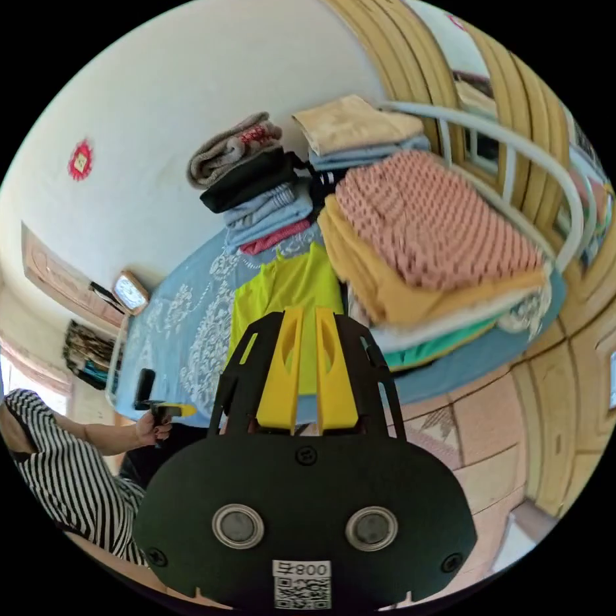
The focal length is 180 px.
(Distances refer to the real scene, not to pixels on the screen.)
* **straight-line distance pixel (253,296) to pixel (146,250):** 110.4 centimetres
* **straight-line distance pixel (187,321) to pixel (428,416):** 117.3 centimetres
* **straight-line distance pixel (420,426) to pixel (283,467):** 94.2 centimetres
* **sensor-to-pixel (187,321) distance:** 71.2 centimetres
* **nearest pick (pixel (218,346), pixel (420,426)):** pixel (218,346)
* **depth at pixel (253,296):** 51.3 centimetres
